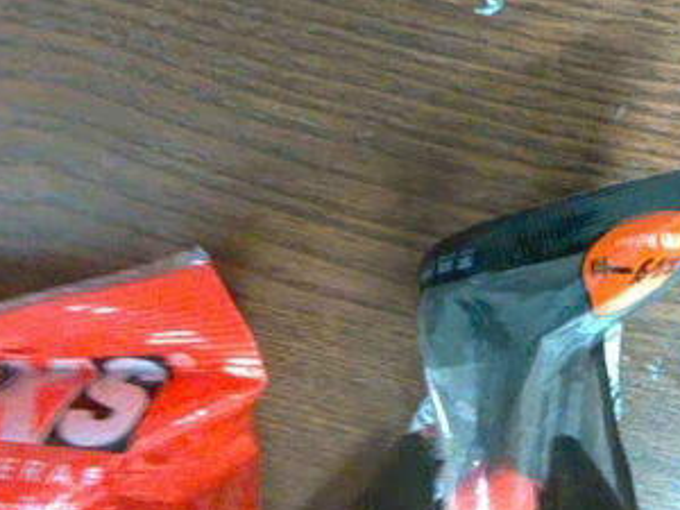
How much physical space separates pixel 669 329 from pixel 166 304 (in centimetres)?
9.1

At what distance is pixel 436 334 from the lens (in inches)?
3.80

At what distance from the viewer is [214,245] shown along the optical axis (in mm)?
158

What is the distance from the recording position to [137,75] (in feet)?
0.520

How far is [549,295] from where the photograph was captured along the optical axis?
9.2 cm

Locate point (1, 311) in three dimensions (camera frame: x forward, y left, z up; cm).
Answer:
(12.7, 5.1, -0.8)

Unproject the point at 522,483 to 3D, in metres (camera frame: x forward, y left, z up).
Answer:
(0.086, -0.022, -0.027)

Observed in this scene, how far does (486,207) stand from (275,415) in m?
0.062

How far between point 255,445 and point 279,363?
0.016 meters

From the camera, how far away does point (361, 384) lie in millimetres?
154

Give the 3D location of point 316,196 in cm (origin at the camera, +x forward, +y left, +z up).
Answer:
(15.1, 0.4, 1.2)

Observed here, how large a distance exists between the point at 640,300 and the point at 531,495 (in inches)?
1.21

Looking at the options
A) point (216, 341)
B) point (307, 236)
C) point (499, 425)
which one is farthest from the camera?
point (307, 236)

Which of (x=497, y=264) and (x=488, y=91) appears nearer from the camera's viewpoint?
(x=497, y=264)

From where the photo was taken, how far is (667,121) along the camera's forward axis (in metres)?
0.130

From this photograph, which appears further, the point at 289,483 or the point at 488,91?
the point at 289,483

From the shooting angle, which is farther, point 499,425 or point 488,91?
point 488,91

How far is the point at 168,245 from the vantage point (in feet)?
0.530

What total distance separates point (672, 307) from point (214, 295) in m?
0.084

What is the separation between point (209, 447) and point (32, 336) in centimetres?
3.6

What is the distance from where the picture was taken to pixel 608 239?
0.093m

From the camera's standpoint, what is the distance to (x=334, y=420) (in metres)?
0.156

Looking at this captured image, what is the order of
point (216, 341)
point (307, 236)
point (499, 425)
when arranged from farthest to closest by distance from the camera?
point (307, 236), point (216, 341), point (499, 425)
